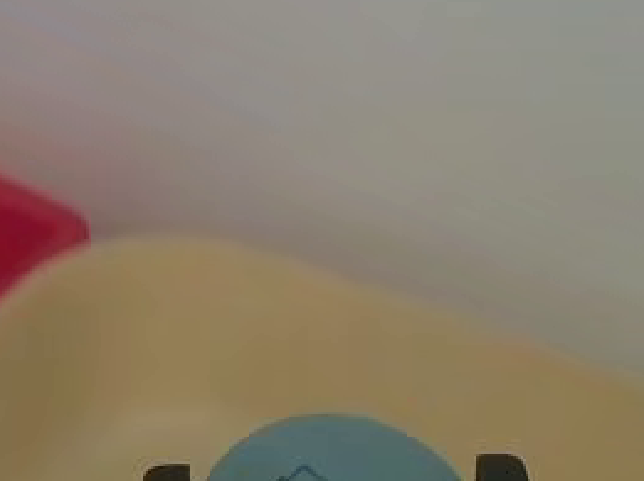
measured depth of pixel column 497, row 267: 345 millimetres.
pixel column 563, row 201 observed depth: 323 millimetres.
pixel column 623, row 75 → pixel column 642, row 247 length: 60 millimetres.
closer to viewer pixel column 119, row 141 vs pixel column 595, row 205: Pixel column 595, row 205.
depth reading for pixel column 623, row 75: 296 millimetres.
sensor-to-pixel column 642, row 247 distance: 322 millimetres.
